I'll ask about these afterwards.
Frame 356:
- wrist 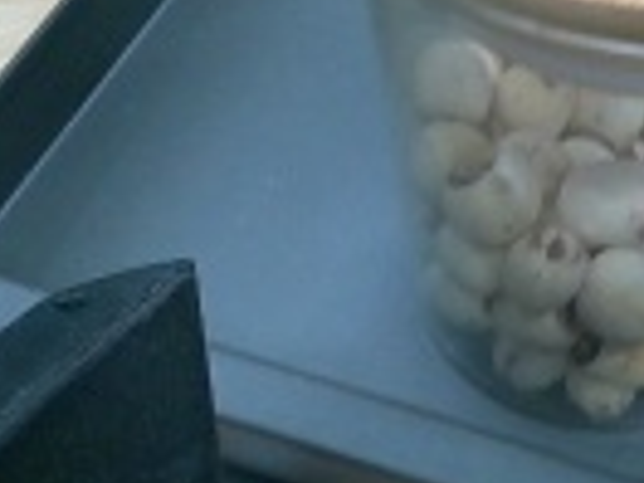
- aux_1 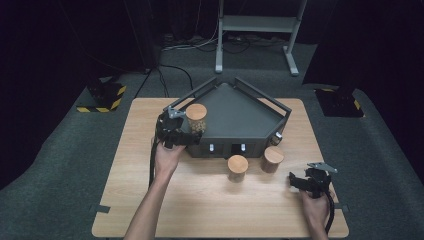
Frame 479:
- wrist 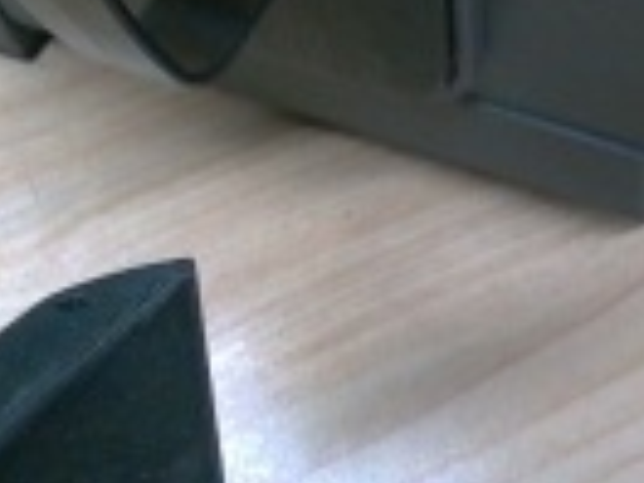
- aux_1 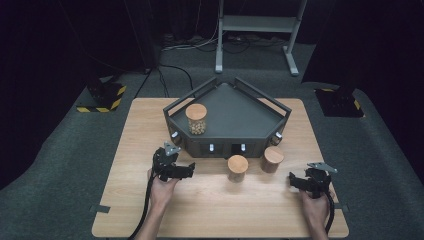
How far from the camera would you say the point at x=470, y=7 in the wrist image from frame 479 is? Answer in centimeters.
Around 14 centimeters

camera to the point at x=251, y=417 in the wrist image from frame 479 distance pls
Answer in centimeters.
Around 18 centimeters

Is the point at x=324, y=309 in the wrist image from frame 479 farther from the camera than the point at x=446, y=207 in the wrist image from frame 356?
Yes

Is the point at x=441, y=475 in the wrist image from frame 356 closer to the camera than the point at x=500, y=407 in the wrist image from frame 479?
Yes

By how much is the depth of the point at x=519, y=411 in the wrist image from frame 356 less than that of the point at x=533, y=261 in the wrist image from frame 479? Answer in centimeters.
3 centimeters

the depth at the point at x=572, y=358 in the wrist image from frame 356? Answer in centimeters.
Around 13 centimeters

